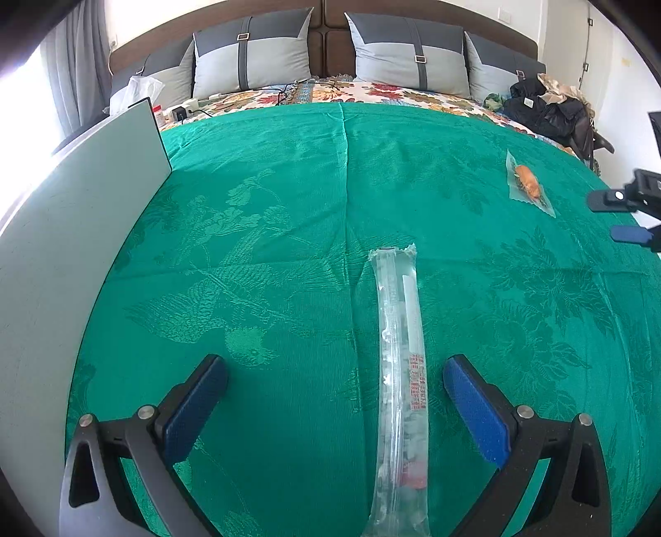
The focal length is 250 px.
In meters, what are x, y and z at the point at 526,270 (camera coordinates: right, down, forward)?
(0.139, -0.010, 0.144)

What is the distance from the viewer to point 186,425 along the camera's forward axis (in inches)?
2.63

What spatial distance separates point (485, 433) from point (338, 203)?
0.547ft

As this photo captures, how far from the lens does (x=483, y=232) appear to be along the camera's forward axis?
6.53 inches

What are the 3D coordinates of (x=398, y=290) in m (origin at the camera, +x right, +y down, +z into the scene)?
(0.031, 0.003, 0.119)

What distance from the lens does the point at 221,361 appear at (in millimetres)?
104

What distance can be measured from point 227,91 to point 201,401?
3.991 feet

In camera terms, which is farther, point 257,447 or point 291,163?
point 291,163

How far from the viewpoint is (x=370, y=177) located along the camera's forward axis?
0.204 m

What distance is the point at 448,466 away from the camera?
0.267 ft

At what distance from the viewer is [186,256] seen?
15.2 centimetres

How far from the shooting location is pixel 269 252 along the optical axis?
0.500 ft

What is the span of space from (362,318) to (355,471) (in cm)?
7.3

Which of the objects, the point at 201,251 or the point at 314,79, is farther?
the point at 314,79

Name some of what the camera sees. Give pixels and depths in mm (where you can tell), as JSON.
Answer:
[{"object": "plain grey board", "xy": [63, 264]}, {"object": "green cloth", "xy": [264, 231], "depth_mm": 164}, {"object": "long clear packet", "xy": [401, 371]}]

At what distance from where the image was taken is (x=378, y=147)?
241 mm

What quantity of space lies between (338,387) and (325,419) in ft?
0.051

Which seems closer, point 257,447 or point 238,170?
point 257,447
